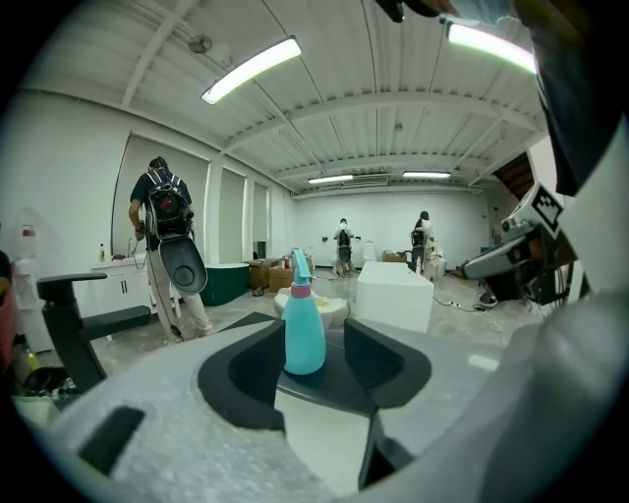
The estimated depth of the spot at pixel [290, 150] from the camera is 2.8 m.
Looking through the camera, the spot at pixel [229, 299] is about 2.1 m away.
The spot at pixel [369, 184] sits 3.9 m from the camera.
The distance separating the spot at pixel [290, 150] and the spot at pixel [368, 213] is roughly 2.8 m.
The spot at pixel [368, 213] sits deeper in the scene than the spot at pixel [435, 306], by 2.5 m.
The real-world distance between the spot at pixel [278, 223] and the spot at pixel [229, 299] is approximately 2.7 m.
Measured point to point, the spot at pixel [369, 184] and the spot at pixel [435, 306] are 3.5 m apart.
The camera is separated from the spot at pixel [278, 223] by 4.4 m.
